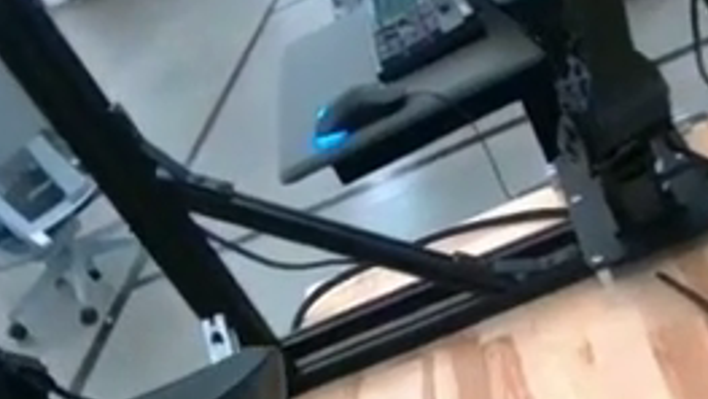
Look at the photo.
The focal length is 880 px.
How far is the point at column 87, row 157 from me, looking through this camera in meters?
approx. 0.704 m
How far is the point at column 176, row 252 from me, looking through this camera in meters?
approx. 0.743 m
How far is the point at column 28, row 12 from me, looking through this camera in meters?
approx. 0.661 m
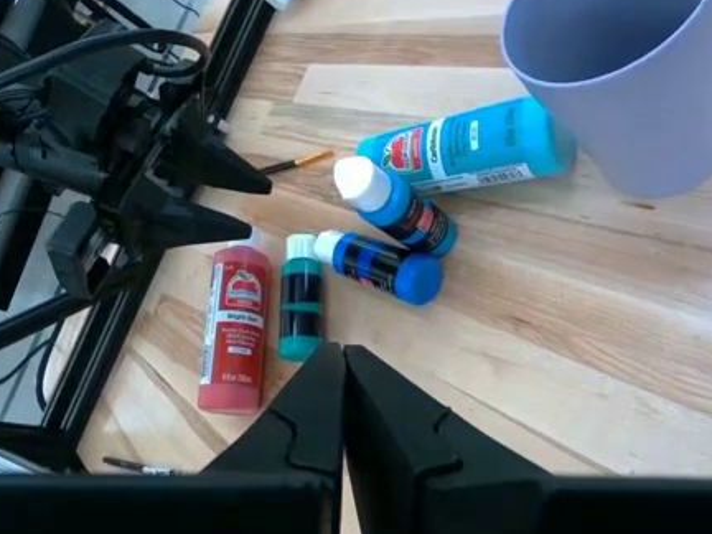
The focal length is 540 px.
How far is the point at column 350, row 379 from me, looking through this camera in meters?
approx. 0.089 m
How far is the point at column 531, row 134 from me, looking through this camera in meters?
approx. 0.317 m
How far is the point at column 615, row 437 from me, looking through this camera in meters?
approx. 0.286 m
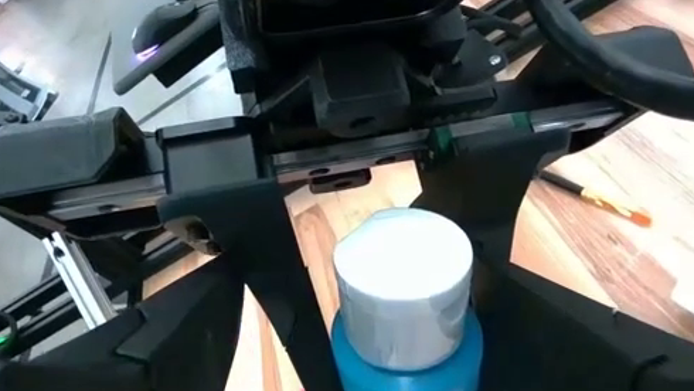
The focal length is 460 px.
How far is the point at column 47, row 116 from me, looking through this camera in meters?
approx. 2.897 m
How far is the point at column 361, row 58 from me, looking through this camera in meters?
approx. 0.111 m
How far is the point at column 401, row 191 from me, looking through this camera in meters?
approx. 0.397 m
